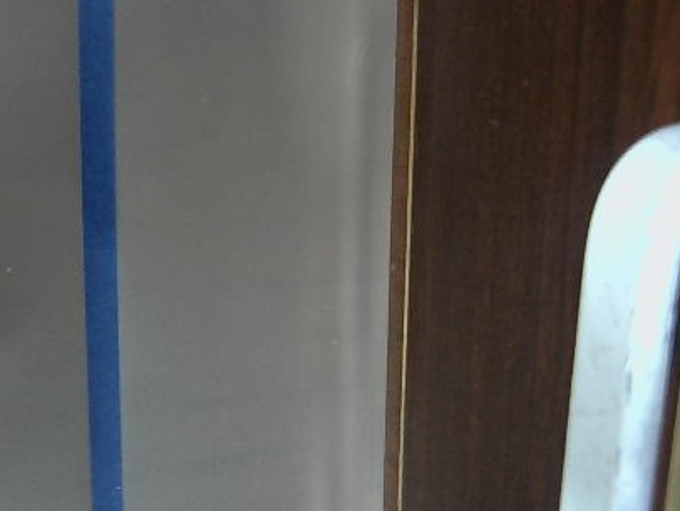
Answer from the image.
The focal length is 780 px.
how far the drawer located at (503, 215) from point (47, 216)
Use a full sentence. The Euclidean distance from the drawer located at (503, 215) to point (47, 216) measures 0.133 m.
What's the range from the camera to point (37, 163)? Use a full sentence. The camera is separated from point (37, 163) by 0.222 m.
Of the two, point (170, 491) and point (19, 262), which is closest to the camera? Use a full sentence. From the camera's viewpoint, the closer of point (170, 491) and point (19, 262) is point (19, 262).
